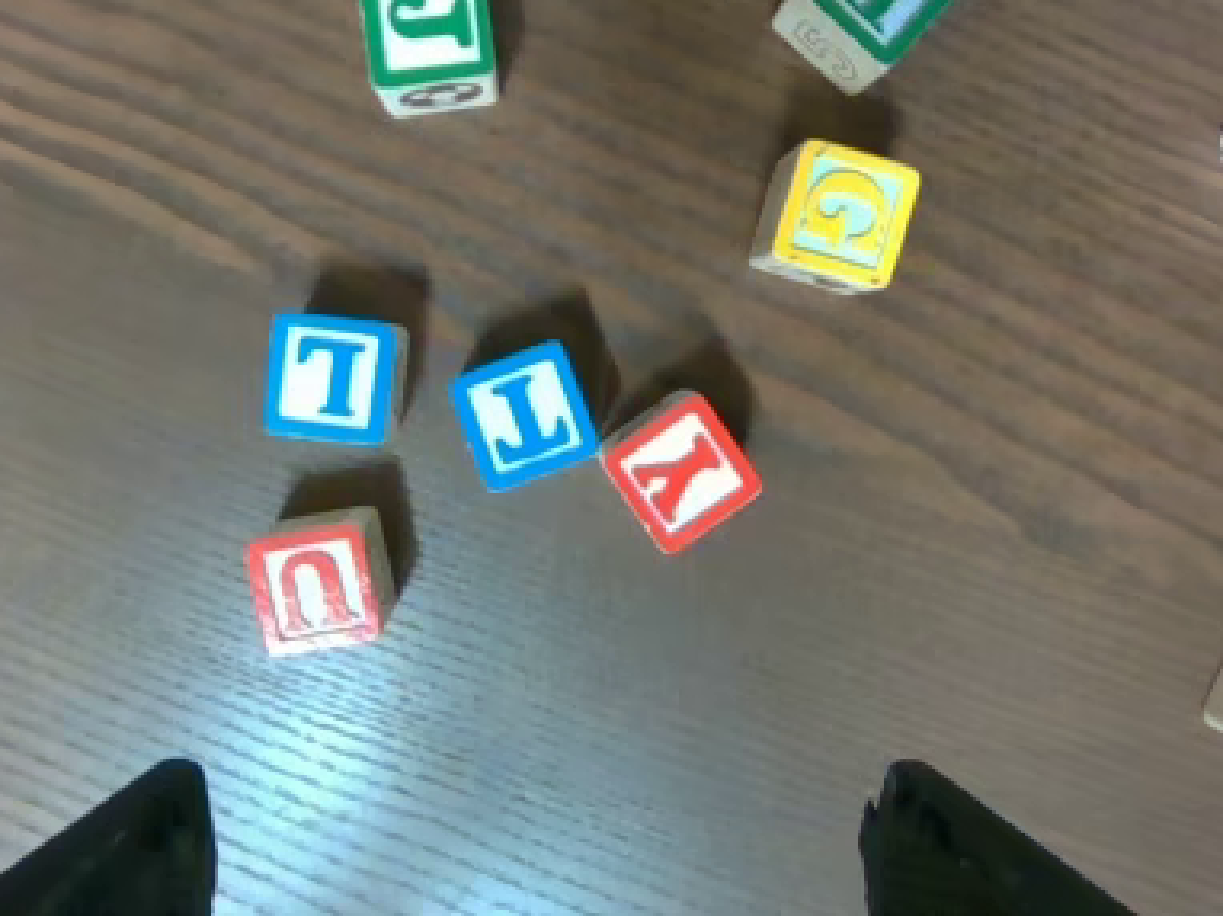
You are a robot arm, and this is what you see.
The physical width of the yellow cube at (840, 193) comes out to 1.3 in.
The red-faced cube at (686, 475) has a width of 1.1 in.
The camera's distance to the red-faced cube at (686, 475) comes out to 10.2 in.
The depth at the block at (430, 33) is 9.8 in.
